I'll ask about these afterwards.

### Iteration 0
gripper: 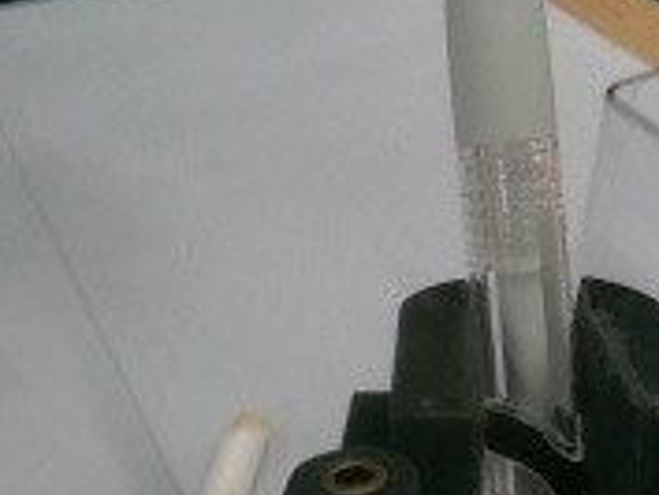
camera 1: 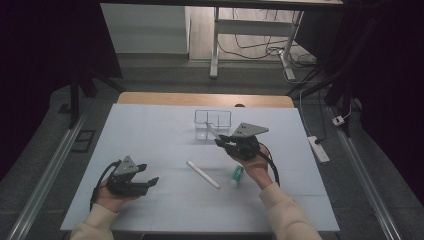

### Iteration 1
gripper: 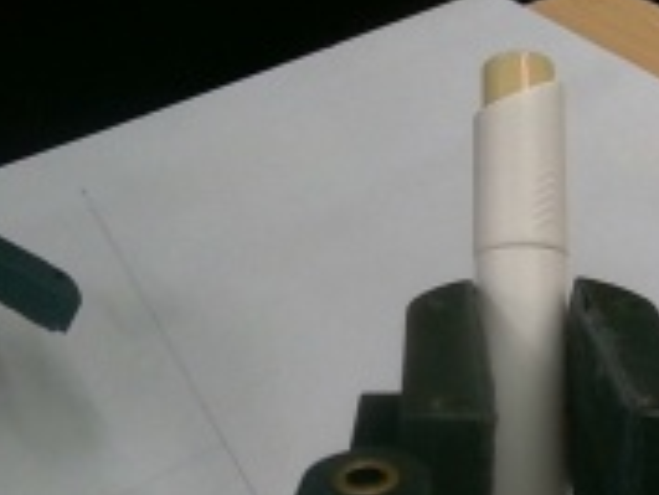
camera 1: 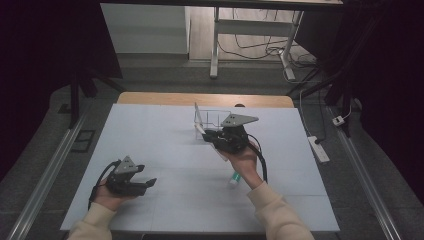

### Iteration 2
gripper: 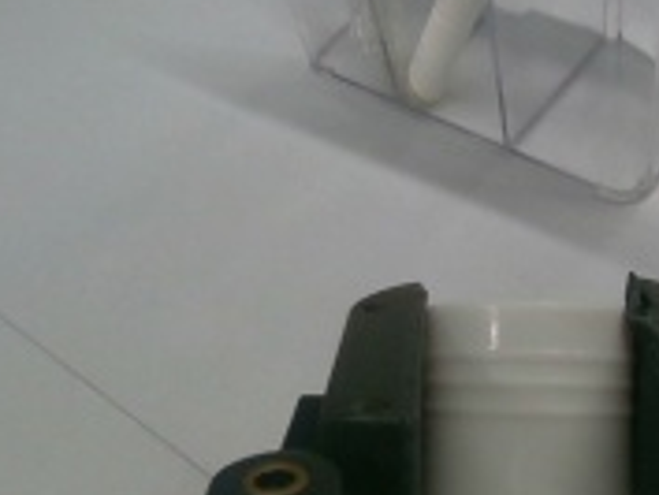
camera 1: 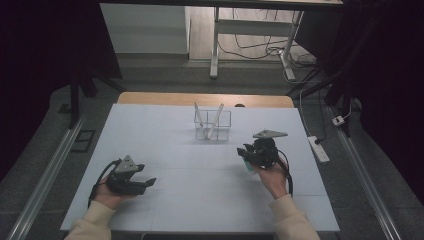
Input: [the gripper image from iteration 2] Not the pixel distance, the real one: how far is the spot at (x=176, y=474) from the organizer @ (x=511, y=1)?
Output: Roughly 13.9 cm in a straight line.
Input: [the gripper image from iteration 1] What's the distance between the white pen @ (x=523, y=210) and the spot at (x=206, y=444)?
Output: Looks like 23.7 cm.
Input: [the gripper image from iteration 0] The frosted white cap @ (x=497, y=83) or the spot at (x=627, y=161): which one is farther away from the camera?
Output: The spot at (x=627, y=161), I'd say.
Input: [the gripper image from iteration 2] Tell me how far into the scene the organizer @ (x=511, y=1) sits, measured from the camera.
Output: The camera is 18.9 cm from the organizer @ (x=511, y=1).
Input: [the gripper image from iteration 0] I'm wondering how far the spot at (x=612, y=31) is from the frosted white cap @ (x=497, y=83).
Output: About 43.0 cm.
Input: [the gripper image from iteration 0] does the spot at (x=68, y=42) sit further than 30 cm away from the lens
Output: Yes.
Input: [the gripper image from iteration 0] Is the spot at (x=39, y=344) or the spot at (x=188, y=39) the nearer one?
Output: The spot at (x=39, y=344) is closer.
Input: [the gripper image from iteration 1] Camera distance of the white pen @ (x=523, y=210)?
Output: 8.9 cm.
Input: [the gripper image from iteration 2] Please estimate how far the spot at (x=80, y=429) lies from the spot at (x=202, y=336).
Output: My estimate is 3.9 cm.
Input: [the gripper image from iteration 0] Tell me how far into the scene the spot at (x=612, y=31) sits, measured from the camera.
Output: Roughly 48.5 cm.
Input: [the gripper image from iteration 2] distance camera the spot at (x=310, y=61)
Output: Roughly 28.1 cm.
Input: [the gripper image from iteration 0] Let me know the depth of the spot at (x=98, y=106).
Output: Roughly 39.8 cm from the viewpoint.
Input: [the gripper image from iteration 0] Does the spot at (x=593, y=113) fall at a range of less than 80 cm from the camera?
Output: Yes.
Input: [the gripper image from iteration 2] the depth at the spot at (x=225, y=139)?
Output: Approximately 27.1 cm.
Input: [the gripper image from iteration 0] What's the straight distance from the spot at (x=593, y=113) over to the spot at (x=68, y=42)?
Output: About 26.8 cm.
